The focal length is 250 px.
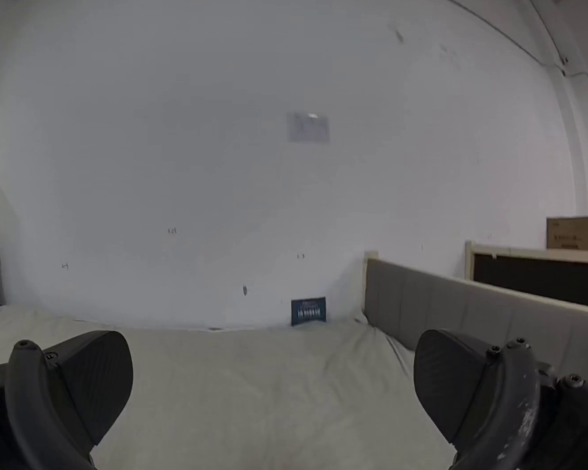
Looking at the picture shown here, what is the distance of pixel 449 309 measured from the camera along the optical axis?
0.633 metres

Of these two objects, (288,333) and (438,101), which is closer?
(288,333)

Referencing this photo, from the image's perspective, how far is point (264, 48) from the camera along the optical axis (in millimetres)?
1118

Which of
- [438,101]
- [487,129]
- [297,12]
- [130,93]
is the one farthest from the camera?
[487,129]

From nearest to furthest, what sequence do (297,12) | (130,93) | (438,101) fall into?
(130,93)
(297,12)
(438,101)

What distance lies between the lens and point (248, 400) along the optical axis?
595mm

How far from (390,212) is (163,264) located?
3.917 feet

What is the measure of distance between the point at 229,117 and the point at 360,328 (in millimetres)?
1163

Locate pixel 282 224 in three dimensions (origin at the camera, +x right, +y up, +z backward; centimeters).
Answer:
(-5.5, 5.1, -119.4)

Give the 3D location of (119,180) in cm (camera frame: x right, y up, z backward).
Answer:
(-84.3, 24.8, -100.7)

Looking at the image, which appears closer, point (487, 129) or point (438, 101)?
point (438, 101)

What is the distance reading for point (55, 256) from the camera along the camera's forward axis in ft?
3.063

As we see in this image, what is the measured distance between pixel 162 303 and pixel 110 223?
0.465 metres

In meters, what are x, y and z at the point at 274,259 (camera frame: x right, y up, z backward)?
(-0.092, -0.116, -1.192)

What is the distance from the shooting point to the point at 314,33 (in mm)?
1176

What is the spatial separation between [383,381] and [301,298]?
25.10 inches

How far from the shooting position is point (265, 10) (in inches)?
43.13

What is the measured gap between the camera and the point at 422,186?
4.483 ft

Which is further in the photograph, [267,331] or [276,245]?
[276,245]

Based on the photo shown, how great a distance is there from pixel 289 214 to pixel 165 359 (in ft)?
2.705

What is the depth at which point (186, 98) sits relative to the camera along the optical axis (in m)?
1.051

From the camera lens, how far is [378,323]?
1028mm

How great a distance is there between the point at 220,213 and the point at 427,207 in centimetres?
117.4
